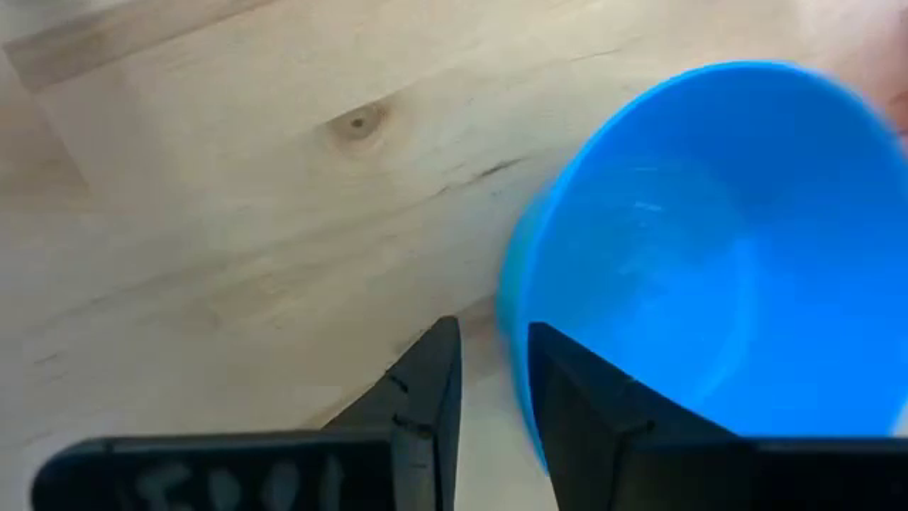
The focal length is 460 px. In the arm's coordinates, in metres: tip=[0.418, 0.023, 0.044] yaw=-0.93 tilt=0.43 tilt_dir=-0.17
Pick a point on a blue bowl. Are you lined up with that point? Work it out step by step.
Blue bowl: pixel (707, 256)
Going straight down, the gripper lands at: (459, 318)
Error right in the image ≈ 0.080 m
Error up in the image ≈ 0.018 m
Image right, in the arm's axes = (cos(yaw), sin(yaw)) = (cos(-0.93), sin(-0.93)) = (0.598, -0.802)
Image up, in the arm's axes = (-sin(yaw), cos(yaw)) = (0.802, 0.598)
Move = error right × image right + error up × image up = 0.080 × (0.598, -0.802) + 0.018 × (0.802, 0.598) = (0.062, -0.053) m
New position = tip + move = (0.418, 0.023) + (0.062, -0.053) = (0.480, -0.030) m
Distance to move = √(0.062² + (-0.053)²) = 0.082 m
Lined up (within 0.02 m)? 0.082 ≥ 0.02, so no
